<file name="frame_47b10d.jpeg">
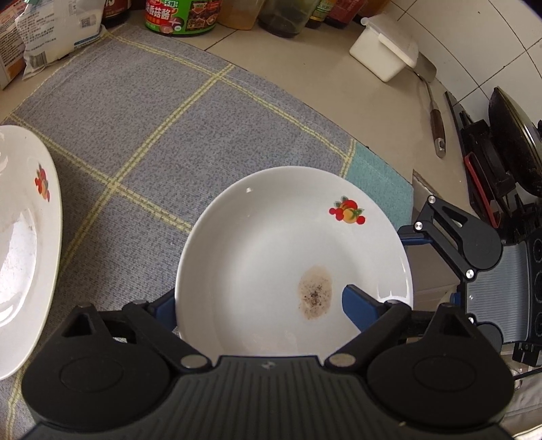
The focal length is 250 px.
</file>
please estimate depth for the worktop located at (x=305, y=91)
~25.9cm
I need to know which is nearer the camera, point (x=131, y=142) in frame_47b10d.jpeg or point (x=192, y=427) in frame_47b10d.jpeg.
point (x=192, y=427) in frame_47b10d.jpeg
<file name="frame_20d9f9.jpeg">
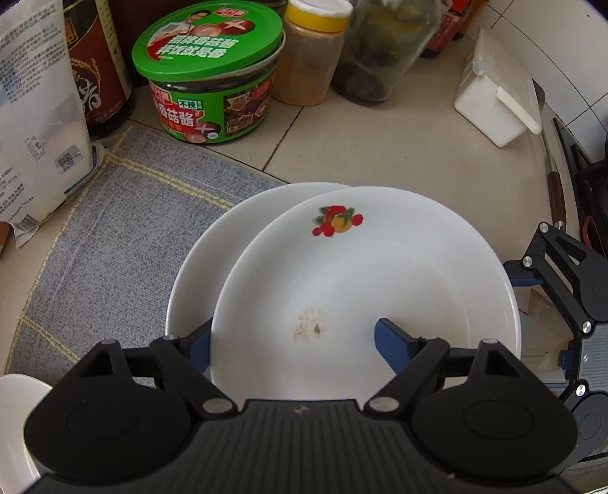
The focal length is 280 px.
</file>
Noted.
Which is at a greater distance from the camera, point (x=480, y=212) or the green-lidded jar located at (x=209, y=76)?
point (x=480, y=212)
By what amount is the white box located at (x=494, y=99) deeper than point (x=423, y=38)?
~6.5cm
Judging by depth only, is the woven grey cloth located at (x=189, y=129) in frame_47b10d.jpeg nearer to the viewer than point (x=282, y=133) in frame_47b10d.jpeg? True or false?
true
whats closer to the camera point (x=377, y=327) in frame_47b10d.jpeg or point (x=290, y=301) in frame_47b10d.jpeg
point (x=377, y=327) in frame_47b10d.jpeg
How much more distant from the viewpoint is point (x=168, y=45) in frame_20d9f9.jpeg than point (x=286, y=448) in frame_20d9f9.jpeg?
~8.3cm
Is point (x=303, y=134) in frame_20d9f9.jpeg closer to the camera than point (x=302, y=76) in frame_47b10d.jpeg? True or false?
true
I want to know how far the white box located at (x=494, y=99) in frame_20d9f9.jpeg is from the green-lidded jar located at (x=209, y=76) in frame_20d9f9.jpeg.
~29.7cm
